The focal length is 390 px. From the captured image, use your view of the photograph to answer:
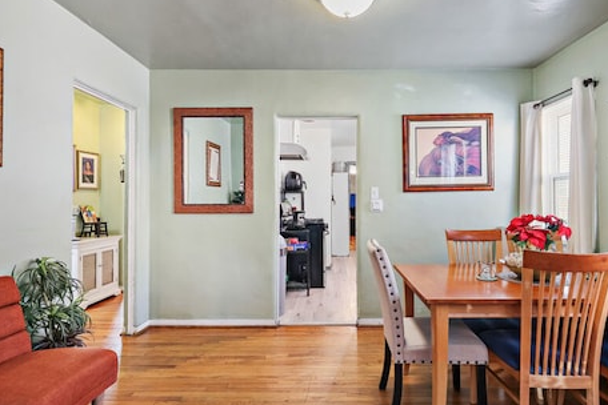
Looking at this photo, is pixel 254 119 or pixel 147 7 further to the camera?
pixel 254 119

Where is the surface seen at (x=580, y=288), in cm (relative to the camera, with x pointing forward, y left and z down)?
(166, -124, 39)

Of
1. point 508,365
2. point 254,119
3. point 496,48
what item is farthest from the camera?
point 254,119

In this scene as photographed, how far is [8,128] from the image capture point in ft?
7.67

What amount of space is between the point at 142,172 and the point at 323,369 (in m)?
2.45

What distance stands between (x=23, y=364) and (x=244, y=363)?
1472 millimetres

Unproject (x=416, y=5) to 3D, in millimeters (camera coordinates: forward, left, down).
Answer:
(2517, -743, -1284)

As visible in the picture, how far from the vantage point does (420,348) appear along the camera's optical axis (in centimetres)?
204

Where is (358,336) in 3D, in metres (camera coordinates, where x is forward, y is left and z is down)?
(3.54, -0.50, 1.22)

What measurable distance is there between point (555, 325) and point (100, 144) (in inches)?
205

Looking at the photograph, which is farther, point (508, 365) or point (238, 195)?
point (238, 195)

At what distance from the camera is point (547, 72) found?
3.42m

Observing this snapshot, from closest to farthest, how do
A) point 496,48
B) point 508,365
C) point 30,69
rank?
point 508,365 < point 30,69 < point 496,48

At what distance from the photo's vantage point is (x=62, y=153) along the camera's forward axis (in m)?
2.74

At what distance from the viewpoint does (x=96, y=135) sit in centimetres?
513

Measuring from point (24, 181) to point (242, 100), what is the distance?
6.54 ft

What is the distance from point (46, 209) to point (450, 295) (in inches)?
97.1

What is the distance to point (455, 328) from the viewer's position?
2150 millimetres

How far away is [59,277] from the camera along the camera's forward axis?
2464 millimetres

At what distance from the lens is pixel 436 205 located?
3769 millimetres

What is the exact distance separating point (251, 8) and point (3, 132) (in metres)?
1.62

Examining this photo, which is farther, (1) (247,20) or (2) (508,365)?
(1) (247,20)

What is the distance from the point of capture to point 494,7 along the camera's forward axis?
98.8 inches
